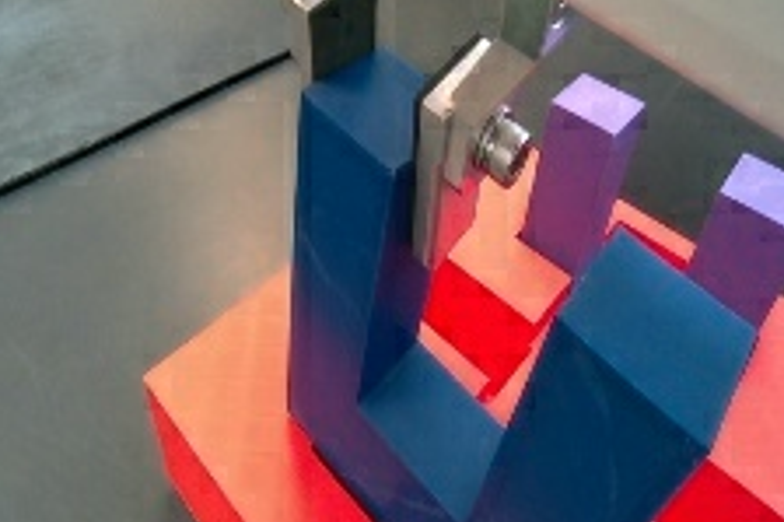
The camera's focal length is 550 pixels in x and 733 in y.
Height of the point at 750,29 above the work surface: 19.3 cm
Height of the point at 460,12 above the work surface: 5.6 cm
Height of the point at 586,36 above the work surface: 7.5 cm
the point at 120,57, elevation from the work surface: 3.2 cm
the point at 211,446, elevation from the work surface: 5.4 cm
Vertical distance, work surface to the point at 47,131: 1.7 cm
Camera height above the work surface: 21.5 cm
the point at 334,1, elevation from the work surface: 16.7 cm
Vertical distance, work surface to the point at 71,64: 3.7 cm
